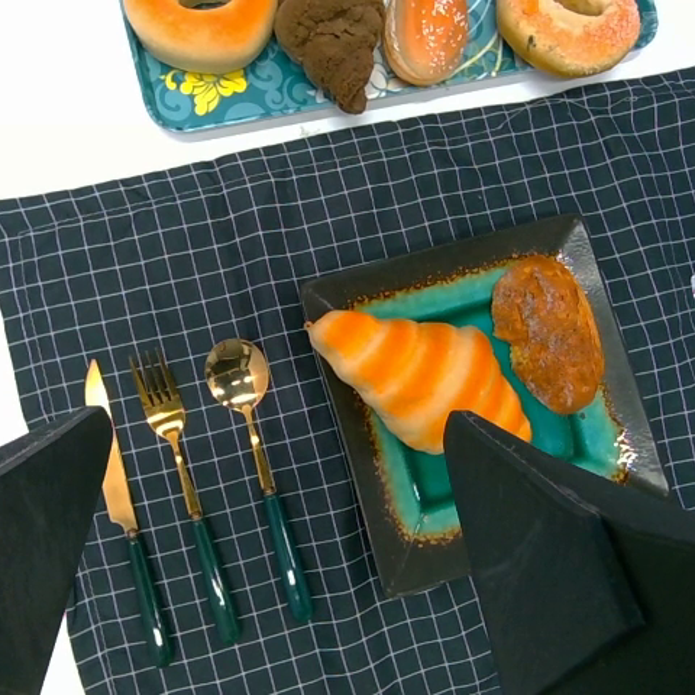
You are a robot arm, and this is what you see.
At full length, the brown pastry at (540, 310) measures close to 10.2 centimeters.
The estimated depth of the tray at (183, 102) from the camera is 37.9 centimeters.
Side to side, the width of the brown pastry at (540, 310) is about 5.7 centimeters.
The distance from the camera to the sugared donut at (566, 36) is 36.6 centimeters.
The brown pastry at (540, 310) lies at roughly 36.3 centimeters from the camera.
